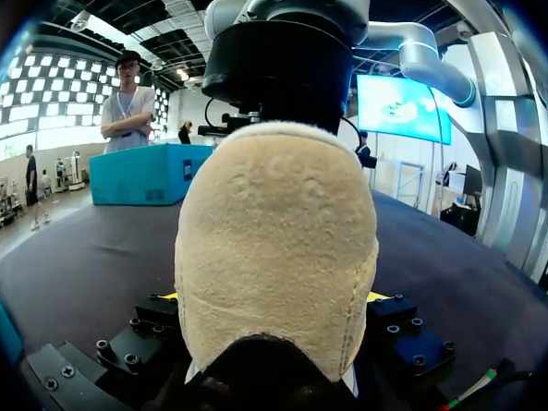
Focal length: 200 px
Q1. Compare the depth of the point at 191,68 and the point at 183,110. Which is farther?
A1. Of the point at 191,68 and the point at 183,110, the one with the larger depth is the point at 183,110.

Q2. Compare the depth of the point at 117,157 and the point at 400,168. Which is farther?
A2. Of the point at 117,157 and the point at 400,168, the one with the larger depth is the point at 400,168.

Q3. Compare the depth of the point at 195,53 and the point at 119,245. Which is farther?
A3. Of the point at 195,53 and the point at 119,245, the one with the larger depth is the point at 195,53.

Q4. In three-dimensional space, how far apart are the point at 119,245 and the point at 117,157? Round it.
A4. As the crow flies, the point at 119,245 to the point at 117,157 is 0.3 meters.

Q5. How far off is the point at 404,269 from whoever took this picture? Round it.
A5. The point at 404,269 is at a depth of 0.2 meters.

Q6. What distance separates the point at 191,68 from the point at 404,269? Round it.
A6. distance from the point at 191,68 to the point at 404,269 is roughly 7.1 meters

